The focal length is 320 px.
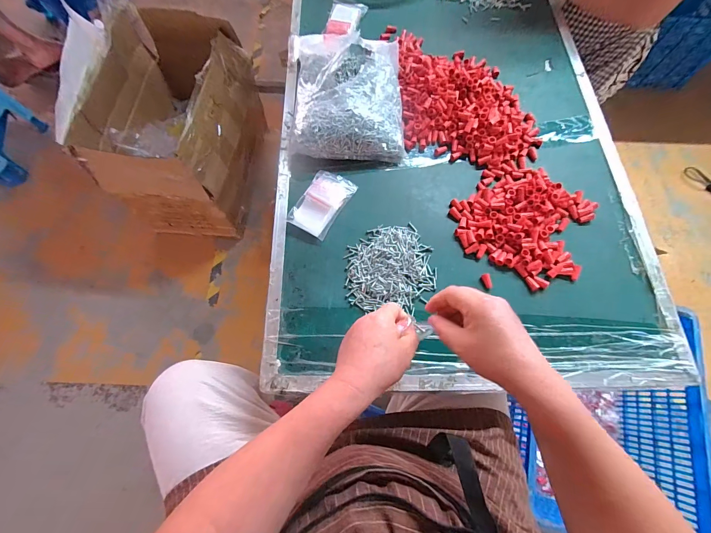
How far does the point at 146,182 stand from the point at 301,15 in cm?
71.2

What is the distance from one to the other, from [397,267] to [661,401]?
100.2 centimetres

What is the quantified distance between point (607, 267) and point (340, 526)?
51.1 centimetres

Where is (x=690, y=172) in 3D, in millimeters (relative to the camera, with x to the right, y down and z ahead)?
(1533, -431, 1478)

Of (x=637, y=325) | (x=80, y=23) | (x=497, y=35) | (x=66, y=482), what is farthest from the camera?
(x=66, y=482)

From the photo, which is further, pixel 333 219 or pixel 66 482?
pixel 66 482

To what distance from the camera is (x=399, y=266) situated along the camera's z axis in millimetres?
491

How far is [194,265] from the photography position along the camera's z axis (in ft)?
4.312

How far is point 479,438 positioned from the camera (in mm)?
446

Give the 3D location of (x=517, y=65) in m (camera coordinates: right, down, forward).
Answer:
(0.339, -0.423, 0.678)

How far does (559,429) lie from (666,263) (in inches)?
62.18

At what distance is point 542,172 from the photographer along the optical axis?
0.554m

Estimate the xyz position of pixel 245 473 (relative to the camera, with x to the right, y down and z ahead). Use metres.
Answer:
(-0.093, 0.174, 0.271)

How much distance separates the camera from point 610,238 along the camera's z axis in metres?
0.520

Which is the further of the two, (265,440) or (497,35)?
(497,35)

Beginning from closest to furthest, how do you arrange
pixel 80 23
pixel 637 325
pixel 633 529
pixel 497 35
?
pixel 633 529, pixel 637 325, pixel 497 35, pixel 80 23

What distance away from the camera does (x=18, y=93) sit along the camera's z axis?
147.6 cm

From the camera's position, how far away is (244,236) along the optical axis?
1.313 metres

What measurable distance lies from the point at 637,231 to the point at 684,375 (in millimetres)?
221

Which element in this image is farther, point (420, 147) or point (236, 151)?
point (236, 151)

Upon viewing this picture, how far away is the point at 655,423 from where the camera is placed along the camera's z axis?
926 mm

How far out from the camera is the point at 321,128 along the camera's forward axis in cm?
55.0

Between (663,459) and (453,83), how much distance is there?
1.123 metres
